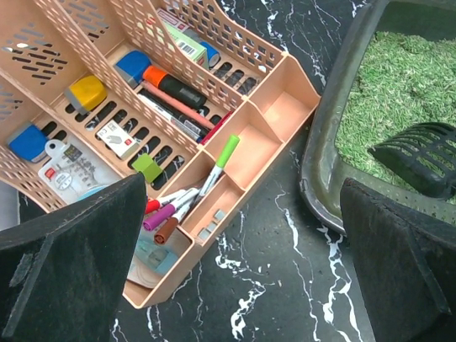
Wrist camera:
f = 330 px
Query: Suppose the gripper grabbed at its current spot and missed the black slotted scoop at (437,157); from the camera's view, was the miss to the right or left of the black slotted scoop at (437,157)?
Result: left
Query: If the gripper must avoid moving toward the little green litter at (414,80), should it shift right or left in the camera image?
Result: left
